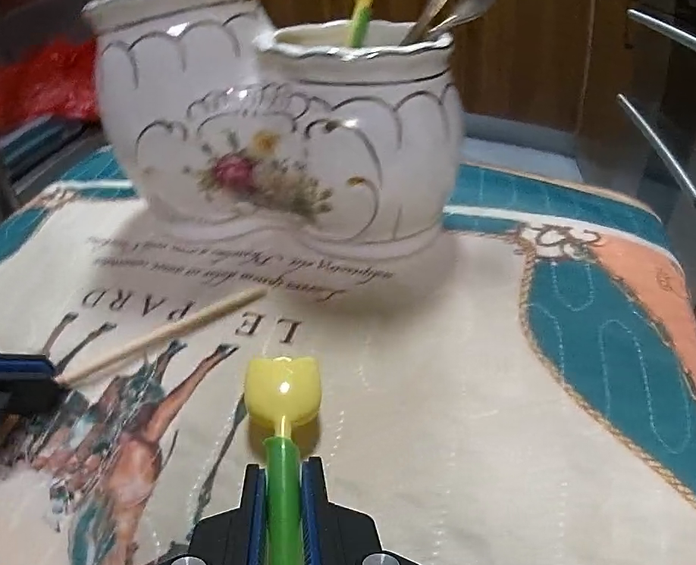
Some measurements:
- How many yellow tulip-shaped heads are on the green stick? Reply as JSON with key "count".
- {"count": 1}
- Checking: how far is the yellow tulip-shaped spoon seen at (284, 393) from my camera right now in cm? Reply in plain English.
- Approximately 13.5 cm.
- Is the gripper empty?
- No, it is holding something with a green handle.
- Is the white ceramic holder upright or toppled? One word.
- Upright
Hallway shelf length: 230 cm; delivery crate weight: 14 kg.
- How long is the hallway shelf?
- The hallway shelf is 230 cm long.
